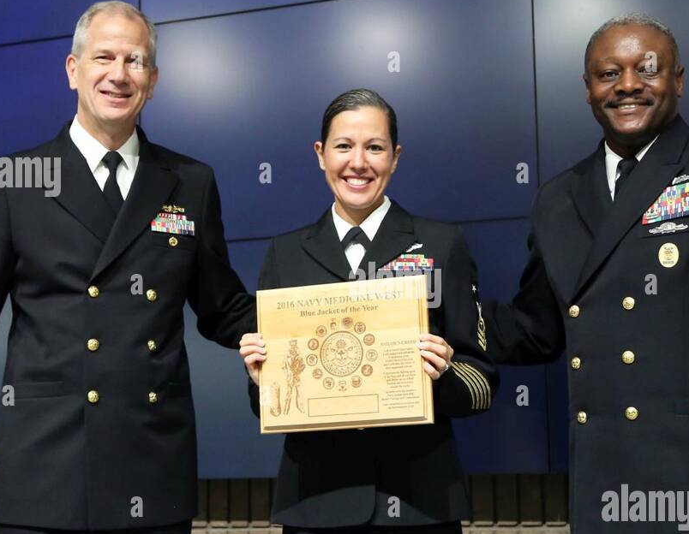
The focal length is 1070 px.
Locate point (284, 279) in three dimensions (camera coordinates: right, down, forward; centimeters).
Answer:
(-15, 3, 268)

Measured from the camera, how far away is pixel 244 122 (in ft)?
13.6

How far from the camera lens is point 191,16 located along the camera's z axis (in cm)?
429

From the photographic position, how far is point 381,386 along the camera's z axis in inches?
96.8

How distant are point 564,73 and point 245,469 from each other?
186 centimetres

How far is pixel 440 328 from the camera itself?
2653mm

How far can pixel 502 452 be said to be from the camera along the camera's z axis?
373cm

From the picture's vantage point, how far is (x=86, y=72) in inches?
107

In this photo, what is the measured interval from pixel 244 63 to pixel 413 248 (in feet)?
5.86

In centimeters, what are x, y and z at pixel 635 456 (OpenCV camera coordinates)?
(66, 43, 239)

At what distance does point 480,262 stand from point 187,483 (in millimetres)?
1620

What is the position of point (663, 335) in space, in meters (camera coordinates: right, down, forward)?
(0.73, 0.15, 2.42)

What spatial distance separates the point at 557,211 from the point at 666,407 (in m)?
0.60

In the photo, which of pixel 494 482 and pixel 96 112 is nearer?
pixel 96 112

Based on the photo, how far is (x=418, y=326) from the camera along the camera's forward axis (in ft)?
8.12

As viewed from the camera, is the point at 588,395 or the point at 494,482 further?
the point at 494,482

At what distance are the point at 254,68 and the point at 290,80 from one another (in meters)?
0.16

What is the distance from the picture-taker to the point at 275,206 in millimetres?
4078

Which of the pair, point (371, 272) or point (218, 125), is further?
point (218, 125)

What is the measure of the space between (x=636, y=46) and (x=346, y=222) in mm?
821

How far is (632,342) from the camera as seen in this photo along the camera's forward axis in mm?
2444
